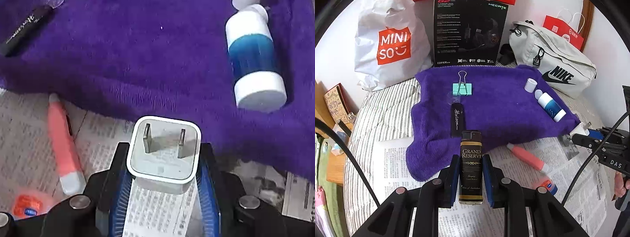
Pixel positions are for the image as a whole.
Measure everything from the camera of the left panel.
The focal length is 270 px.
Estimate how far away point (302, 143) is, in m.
0.147
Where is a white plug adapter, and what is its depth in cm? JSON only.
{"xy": [164, 155], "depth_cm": 10.3}
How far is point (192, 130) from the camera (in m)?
0.107
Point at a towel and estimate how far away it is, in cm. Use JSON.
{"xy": [159, 38], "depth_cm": 24.1}
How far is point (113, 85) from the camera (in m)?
0.176
